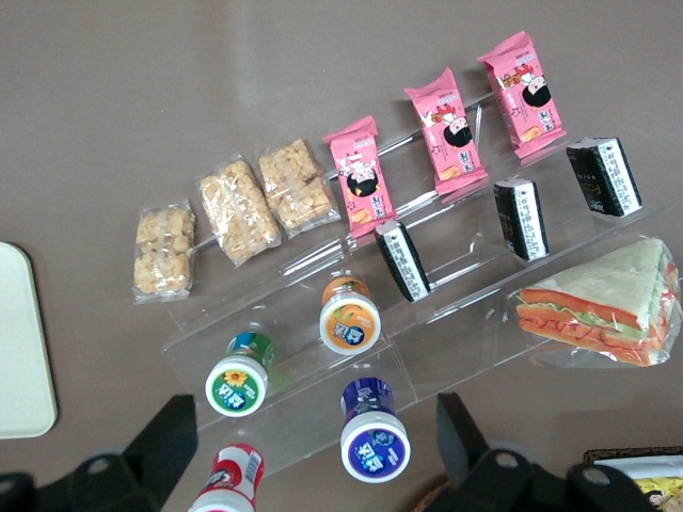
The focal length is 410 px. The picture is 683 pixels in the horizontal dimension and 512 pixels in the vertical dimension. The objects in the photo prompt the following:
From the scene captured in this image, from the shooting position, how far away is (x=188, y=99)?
487mm

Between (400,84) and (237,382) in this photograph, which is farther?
(400,84)

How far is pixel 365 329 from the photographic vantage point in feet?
1.212

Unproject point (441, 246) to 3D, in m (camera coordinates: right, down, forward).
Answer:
(0.122, -0.013, 0.528)

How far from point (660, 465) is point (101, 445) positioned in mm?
773

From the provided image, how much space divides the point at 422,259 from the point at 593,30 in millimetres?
341

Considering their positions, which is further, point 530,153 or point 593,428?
point 593,428

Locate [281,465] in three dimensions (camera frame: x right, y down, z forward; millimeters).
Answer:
(-67, 215, 420)

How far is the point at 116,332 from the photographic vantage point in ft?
1.761

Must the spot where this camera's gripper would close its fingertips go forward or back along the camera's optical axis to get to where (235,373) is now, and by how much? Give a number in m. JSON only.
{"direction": "forward", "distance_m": 0.219}

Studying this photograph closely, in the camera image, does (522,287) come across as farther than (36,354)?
No

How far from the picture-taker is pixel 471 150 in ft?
1.460

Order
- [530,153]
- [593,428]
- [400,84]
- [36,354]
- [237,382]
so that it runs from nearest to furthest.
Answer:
1. [237,382]
2. [530,153]
3. [400,84]
4. [36,354]
5. [593,428]

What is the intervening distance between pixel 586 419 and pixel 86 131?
76.4cm

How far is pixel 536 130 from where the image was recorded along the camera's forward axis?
44.5 cm

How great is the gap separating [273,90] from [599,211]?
381mm

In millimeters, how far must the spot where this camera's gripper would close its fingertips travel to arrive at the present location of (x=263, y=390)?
244

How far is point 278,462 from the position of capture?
41.9 cm

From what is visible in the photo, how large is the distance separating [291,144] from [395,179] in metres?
0.133

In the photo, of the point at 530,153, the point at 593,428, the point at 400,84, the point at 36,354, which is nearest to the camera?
the point at 530,153

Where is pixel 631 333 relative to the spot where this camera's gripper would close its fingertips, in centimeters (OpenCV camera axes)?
(21.4, 0.2, 13.7)

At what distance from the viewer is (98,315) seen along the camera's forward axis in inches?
20.94

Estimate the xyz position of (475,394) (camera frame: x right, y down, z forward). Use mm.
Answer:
(179, 191, 569)

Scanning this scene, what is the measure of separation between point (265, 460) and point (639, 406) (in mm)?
527

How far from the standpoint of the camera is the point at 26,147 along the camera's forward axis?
1.612 ft

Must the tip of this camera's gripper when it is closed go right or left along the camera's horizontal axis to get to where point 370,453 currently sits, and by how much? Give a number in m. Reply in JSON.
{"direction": "right", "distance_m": 0.029}

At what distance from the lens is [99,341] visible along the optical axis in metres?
0.539
